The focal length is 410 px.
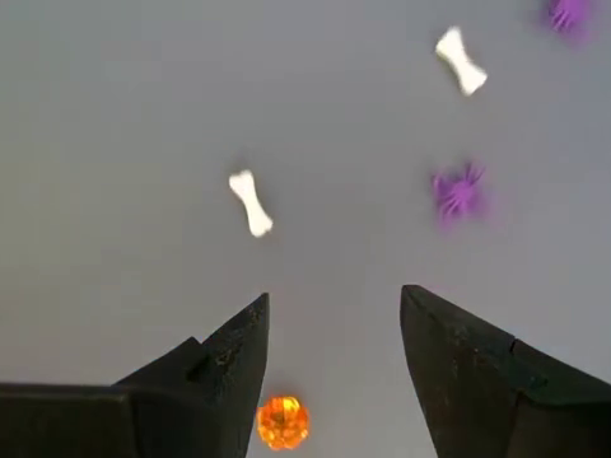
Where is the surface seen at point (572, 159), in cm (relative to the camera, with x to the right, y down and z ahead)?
(11.9, -3.1, 18.9)

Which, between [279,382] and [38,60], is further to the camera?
[279,382]

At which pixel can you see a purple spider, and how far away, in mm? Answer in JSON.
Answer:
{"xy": [458, 191], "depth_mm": 180}

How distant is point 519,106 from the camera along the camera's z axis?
0.583 feet

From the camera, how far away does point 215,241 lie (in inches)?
6.50

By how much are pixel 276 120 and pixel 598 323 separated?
19.3 centimetres

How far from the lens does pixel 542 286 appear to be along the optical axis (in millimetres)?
203

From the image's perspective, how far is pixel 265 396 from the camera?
0.19m

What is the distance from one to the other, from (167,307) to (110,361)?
34mm

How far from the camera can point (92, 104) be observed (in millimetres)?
144

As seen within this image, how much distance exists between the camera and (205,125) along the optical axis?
15.4 cm

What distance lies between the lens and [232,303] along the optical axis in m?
0.17

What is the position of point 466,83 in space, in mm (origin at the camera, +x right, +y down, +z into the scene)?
(65, -59, 168)

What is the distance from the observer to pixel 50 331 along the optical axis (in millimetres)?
160

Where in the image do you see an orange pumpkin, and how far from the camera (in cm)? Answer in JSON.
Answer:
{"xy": [281, 420], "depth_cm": 18.5}

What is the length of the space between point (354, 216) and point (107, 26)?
0.12 metres

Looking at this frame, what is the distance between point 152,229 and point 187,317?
1.58 inches
